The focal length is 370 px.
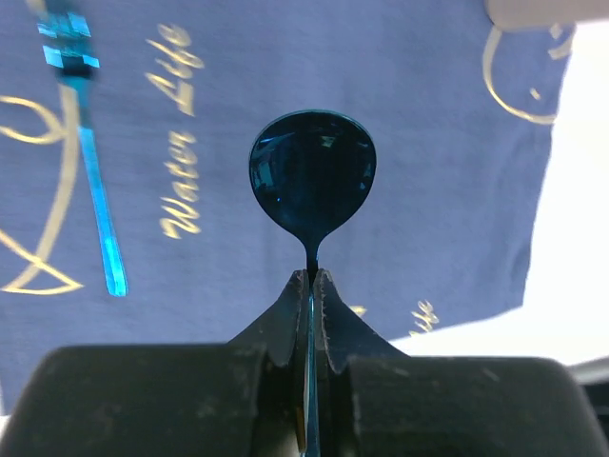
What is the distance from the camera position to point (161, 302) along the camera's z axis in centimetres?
31.5

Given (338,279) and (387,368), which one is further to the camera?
(338,279)

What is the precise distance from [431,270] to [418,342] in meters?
0.089

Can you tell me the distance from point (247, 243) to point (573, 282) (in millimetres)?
434

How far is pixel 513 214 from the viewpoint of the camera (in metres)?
0.407

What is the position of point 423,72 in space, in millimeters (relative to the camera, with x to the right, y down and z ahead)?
(101, -138, 327)

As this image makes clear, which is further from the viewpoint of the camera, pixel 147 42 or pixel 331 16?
pixel 331 16

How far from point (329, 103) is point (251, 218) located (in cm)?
11.6

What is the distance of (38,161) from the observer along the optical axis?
255 millimetres

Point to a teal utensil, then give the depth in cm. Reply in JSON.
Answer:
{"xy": [99, 200], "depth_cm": 27.5}

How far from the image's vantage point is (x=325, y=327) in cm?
8.8

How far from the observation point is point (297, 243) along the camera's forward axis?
1.105 ft

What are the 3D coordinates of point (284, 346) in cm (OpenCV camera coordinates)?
(-0.5, 2.4, 7.5)

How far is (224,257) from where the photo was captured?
0.320 meters

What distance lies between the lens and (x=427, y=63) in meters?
0.325

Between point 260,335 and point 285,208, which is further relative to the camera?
point 285,208

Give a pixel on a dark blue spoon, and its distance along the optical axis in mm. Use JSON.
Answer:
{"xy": [312, 180], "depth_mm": 126}

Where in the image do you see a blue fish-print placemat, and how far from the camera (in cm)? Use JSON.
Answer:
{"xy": [428, 142], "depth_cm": 34.9}

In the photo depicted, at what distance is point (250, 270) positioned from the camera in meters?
0.332
